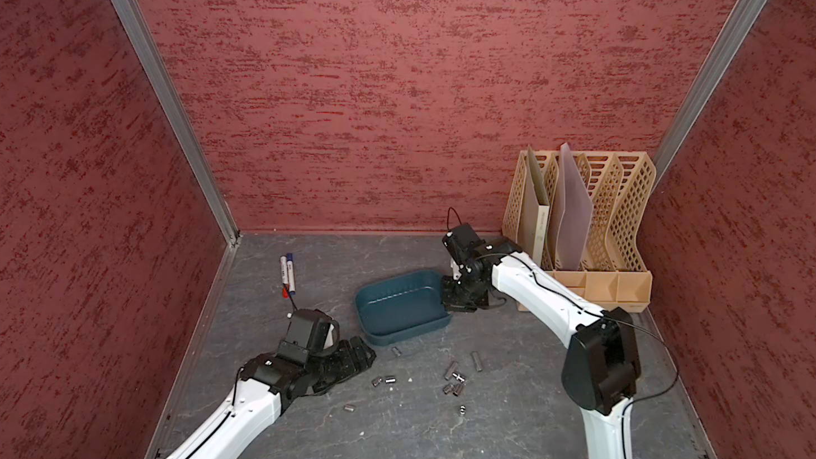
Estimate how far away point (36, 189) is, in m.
0.611
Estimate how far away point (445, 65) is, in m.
0.874
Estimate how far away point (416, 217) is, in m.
1.228
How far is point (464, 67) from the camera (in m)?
0.879
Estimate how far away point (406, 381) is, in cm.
93.9
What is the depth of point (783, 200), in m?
0.727
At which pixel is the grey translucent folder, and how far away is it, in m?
(572, 224), 1.050 m
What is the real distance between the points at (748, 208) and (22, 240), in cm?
125.6
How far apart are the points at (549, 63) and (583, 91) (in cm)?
11.5
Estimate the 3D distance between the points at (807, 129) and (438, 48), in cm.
67.5
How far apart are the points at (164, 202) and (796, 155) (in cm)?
125.7
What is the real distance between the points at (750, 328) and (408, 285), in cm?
73.4
